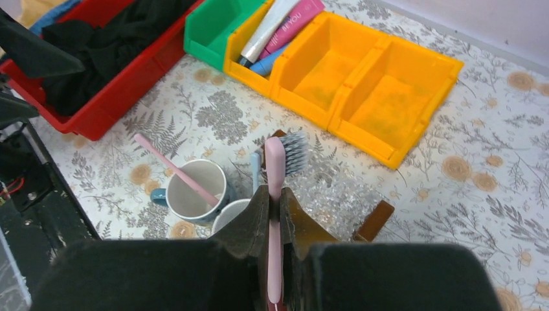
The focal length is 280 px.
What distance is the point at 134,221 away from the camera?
0.47 metres

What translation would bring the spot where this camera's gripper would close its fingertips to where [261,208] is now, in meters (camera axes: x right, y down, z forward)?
(-0.005, 0.001, -0.042)

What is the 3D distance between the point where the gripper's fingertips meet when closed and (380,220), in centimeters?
22.6

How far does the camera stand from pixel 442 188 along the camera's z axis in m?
0.41

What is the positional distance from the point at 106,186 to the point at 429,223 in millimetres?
545

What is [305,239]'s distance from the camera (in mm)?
79

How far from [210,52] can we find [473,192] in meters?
0.51

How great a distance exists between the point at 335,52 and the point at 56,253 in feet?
2.04

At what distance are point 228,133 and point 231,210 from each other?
0.21 metres

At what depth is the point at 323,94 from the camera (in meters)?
0.52

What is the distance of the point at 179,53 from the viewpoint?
23.99 inches

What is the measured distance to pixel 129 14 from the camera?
1.880ft

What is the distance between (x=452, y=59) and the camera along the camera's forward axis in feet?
1.35

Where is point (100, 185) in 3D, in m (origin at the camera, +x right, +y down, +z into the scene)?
(-0.329, 0.050, 0.516)

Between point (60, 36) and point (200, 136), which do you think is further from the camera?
point (60, 36)

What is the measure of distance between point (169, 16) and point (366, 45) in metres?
0.38

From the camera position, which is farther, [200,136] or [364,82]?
[200,136]

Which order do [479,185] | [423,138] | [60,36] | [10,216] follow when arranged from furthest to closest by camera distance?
[60,36], [10,216], [423,138], [479,185]

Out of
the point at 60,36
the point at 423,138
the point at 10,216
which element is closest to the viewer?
the point at 423,138

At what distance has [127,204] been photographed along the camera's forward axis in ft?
1.61

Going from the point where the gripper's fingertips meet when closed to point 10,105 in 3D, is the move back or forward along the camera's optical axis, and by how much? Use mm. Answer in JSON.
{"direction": "forward", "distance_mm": 106}

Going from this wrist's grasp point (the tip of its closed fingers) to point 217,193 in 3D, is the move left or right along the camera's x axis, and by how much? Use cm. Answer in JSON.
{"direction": "left", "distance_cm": 9.5}

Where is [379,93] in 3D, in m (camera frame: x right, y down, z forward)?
(0.181, -0.116, 0.496)

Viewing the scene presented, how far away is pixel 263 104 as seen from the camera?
53.3 cm

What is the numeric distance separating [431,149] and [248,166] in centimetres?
29.7

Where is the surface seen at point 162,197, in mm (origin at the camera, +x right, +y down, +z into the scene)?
(-156, 52, 380)

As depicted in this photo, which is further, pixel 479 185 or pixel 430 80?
pixel 430 80
